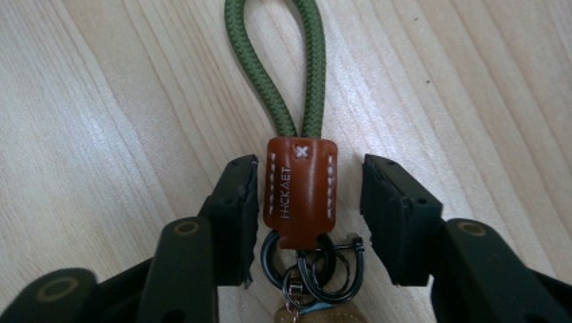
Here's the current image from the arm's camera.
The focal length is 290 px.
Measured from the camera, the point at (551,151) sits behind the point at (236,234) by 3.9cm.
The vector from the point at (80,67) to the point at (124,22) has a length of 2.5cm.
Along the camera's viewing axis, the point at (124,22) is 11.2cm out.
